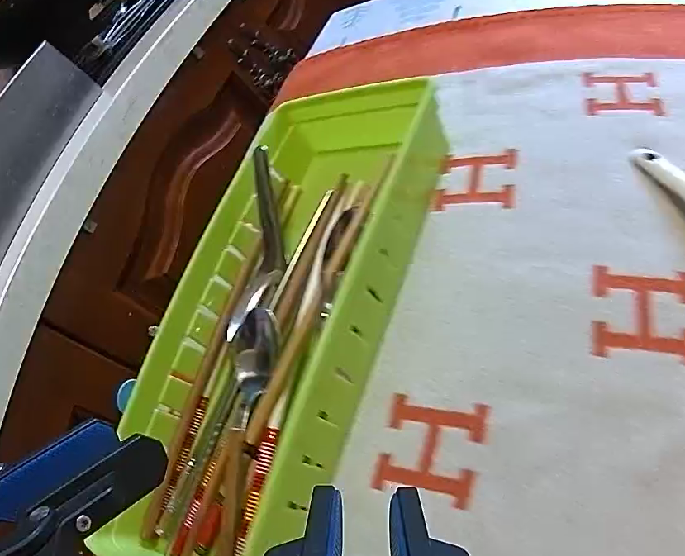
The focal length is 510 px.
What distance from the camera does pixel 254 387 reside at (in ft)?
0.808

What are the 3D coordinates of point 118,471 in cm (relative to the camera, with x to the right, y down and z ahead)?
(-7.0, 5.7, 13.7)

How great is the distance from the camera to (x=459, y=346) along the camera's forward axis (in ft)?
0.741

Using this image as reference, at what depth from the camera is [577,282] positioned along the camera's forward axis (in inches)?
8.35

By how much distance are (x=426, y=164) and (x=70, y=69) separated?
0.390 meters

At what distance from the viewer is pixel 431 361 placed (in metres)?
0.229

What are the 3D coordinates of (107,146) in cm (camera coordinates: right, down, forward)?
(-20.7, -12.5, 41.1)

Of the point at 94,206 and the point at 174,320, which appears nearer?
the point at 174,320

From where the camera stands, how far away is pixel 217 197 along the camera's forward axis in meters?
0.553

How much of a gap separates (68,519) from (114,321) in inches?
13.81

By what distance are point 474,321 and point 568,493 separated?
0.295 feet

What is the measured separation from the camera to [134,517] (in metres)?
0.248

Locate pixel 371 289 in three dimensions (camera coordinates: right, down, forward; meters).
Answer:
(0.013, 0.005, 0.236)

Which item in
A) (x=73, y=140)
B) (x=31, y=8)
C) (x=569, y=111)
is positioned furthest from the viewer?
(x=31, y=8)

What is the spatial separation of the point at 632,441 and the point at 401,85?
0.728 feet

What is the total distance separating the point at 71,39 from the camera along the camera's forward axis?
0.613m

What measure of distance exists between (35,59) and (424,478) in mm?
495

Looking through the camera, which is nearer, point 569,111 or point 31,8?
point 569,111

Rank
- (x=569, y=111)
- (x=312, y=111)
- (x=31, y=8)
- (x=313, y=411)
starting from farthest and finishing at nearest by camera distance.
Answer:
(x=31, y=8), (x=312, y=111), (x=569, y=111), (x=313, y=411)

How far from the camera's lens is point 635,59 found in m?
0.267

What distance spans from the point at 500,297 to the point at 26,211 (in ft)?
1.329

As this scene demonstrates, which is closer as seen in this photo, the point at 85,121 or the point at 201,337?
the point at 201,337

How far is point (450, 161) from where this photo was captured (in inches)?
11.51
